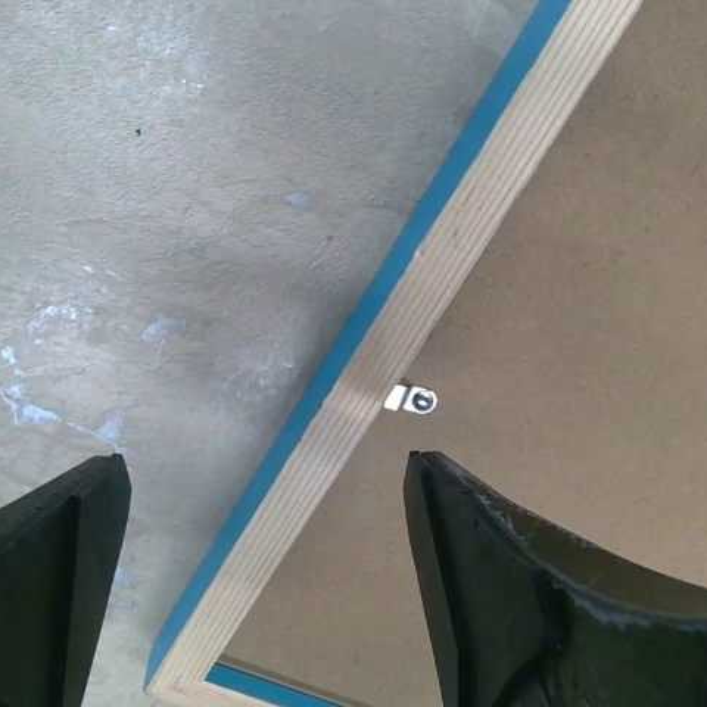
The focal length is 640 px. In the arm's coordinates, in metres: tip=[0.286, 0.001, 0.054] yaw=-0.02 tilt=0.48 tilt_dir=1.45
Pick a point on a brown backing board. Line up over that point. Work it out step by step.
Brown backing board: pixel (666, 361)
Spot straight below the gripper: (266, 395)
Gap right in the image ≈ 0.121 m
Gap up in the image ≈ 0.009 m
Image right, in the arm's axes = (cos(yaw), sin(yaw)) = (cos(-0.02), sin(-0.02)) = (1.000, -0.020)
Image up, in the arm's axes = (-sin(yaw), cos(yaw)) = (0.020, 1.000)
Move = gap right × image right + gap up × image up = 0.121 × (1.000, -0.020) + 0.009 × (0.020, 1.000) = (0.121, 0.007) m
Target = tip + move = (0.286, 0.001) + (0.121, 0.007) = (0.407, 0.008) m
Distance to move = √(0.121² + 0.007²) = 0.121 m
Lined up before moving (within 0.02 m)? 0.121 ≥ 0.02, so no
